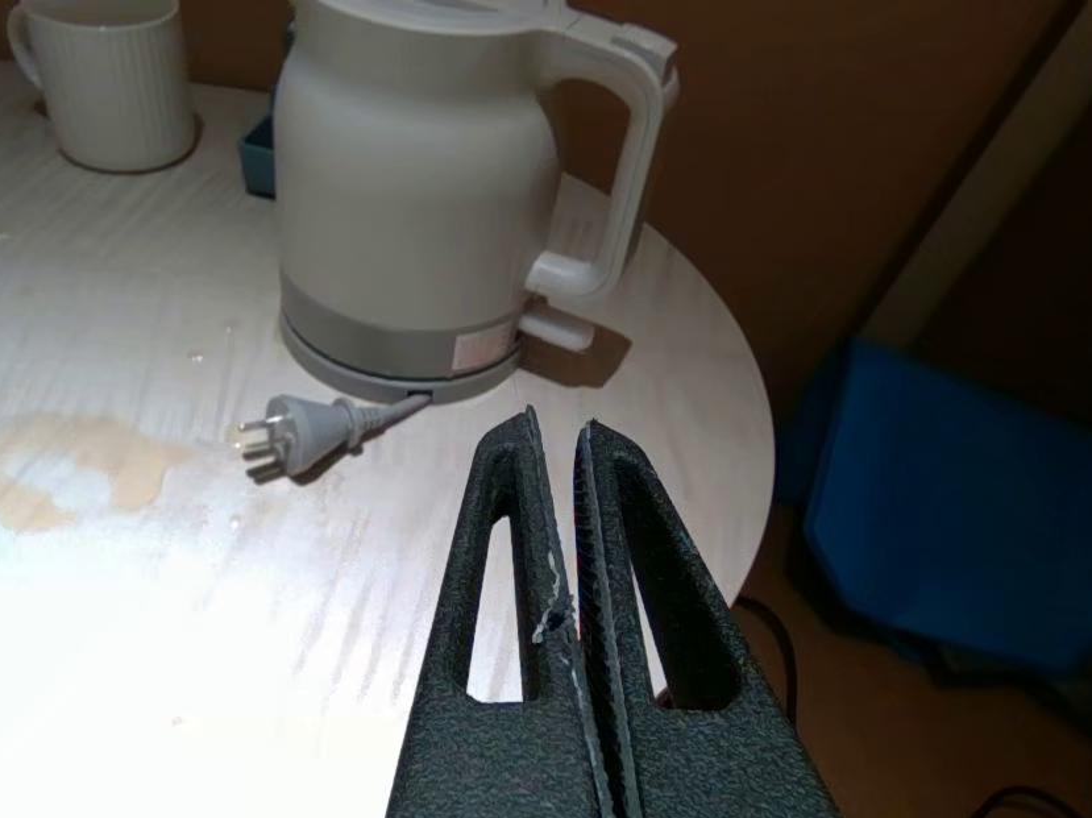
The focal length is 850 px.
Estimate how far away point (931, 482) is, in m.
0.723
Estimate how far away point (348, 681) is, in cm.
33.6
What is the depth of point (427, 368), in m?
0.429
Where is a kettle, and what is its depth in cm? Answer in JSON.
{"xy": [432, 198], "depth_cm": 36.1}
